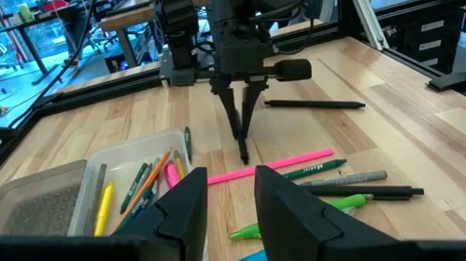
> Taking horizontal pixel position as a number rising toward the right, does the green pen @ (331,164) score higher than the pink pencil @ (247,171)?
yes
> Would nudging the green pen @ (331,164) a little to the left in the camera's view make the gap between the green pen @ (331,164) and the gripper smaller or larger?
smaller
